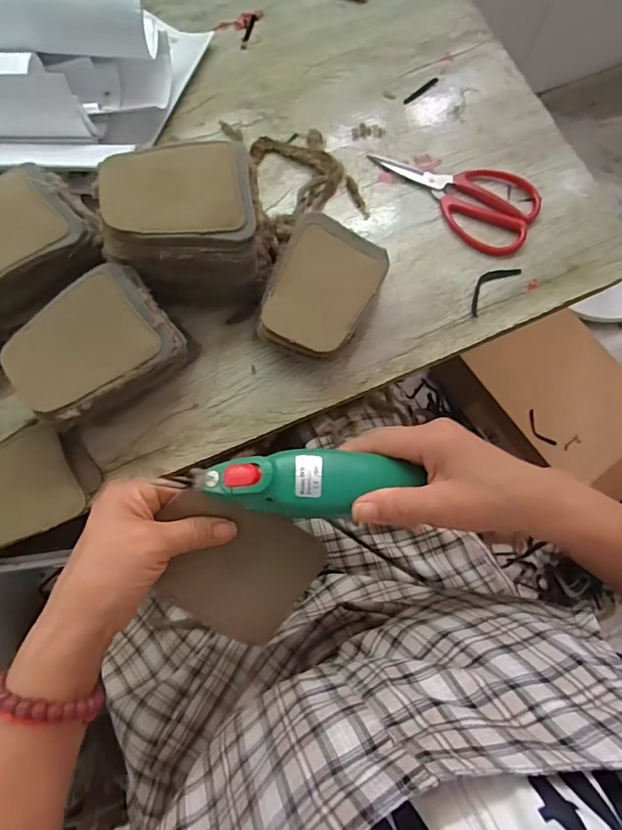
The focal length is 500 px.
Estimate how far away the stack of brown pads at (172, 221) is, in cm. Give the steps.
Opposite edges: (100, 224), (264, 225)
Real span across the view ≈ 15.1 cm
Apparent span = √((264 - 100)² + (225 - 224)²) = 164 px
Distance = focal length · real span / apparent span = 500 · 15.1 / 164 = 46.0 cm
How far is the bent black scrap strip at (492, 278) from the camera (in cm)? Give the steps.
Opposite edges: (471, 317), (520, 268)
Real span across the view ≈ 7.2 cm
Apparent span = √((520 - 471)² + (317 - 268)²) = 69 px
Distance = focal length · real span / apparent span = 500 · 7.2 / 69 = 52.2 cm
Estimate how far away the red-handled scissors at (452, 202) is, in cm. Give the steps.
Opposite edges: (368, 155), (527, 235)
Real span across the view ≈ 19.4 cm
Apparent span = √((527 - 368)² + (235 - 155)²) = 178 px
Distance = focal length · real span / apparent span = 500 · 19.4 / 178 = 54.5 cm
